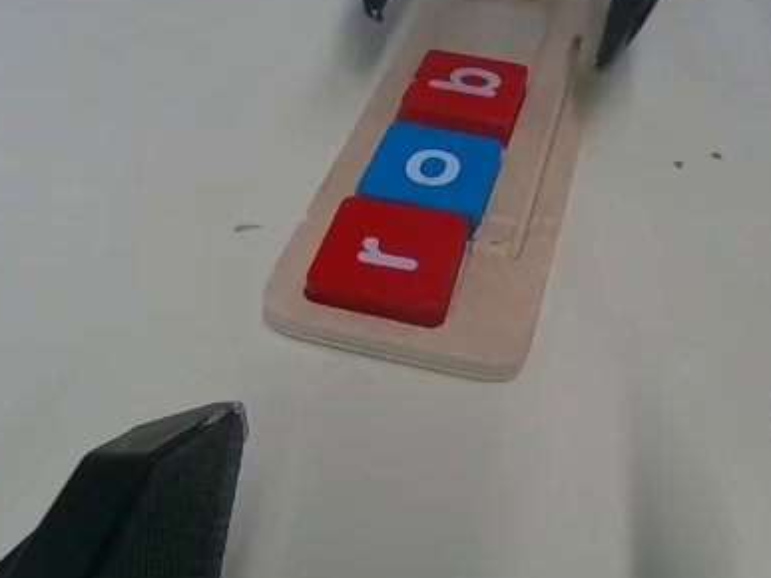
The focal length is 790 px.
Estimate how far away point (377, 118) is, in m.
0.226
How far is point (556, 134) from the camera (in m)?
0.227
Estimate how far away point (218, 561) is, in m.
0.092
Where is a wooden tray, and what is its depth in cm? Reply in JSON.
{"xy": [540, 28], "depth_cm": 26.1}
